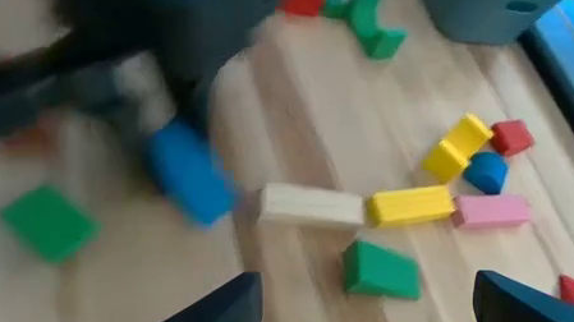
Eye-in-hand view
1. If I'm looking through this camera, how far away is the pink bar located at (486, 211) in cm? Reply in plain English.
I'd say 34.6 cm.
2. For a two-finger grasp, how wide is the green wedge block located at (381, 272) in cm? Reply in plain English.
I'd estimate 3.2 cm.
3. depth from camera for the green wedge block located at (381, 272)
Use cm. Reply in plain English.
27.6 cm from the camera.
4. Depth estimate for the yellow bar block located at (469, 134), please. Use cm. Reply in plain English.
Roughly 37.0 cm from the viewpoint.
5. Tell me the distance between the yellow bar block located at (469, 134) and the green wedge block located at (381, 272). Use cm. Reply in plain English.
About 17.0 cm apart.
